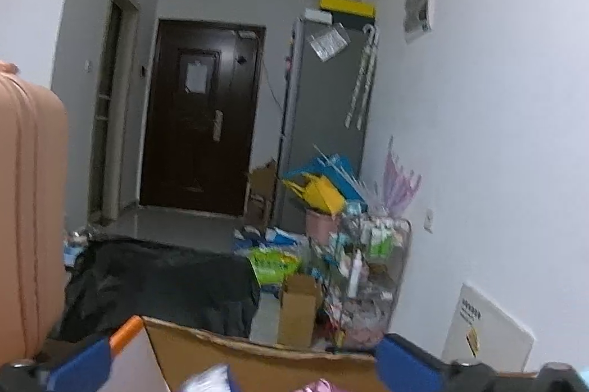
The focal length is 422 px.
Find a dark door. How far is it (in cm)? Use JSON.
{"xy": [200, 117], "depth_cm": 430.2}
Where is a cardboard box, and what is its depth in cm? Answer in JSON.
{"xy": [293, 365], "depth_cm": 27.9}
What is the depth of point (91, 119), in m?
2.954
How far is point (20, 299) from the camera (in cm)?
25.6
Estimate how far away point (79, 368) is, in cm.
10.9
